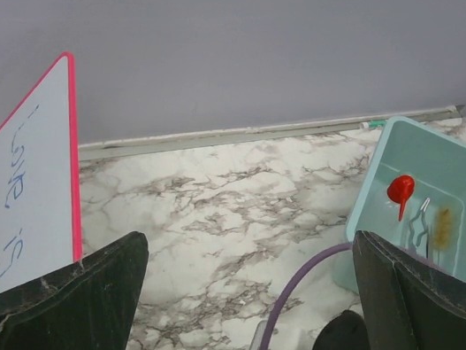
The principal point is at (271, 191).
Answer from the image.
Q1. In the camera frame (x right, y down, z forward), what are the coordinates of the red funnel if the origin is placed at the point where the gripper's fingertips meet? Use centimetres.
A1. (19.5, -2.2, 40.1)

